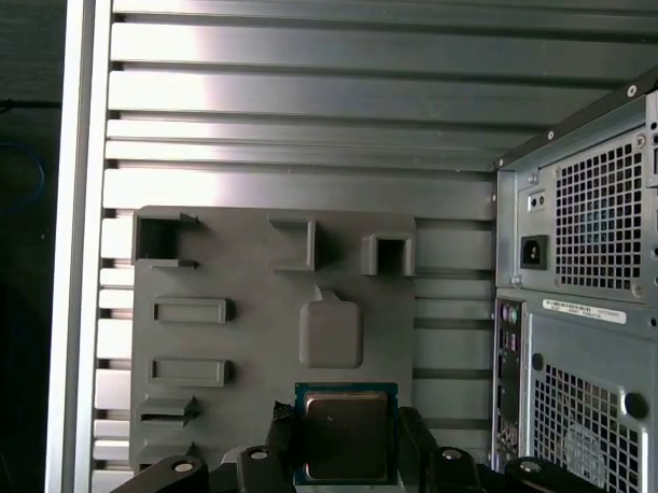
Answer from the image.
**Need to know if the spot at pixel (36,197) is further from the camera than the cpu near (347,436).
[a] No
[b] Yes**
[b] Yes

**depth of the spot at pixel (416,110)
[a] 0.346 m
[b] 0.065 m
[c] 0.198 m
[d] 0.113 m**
[a] 0.346 m

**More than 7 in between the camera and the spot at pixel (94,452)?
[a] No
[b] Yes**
[b] Yes

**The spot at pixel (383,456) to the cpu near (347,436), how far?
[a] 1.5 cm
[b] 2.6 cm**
[a] 1.5 cm

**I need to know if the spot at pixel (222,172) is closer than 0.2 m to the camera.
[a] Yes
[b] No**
[b] No

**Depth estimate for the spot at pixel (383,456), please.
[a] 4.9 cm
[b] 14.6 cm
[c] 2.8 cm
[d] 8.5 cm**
[b] 14.6 cm

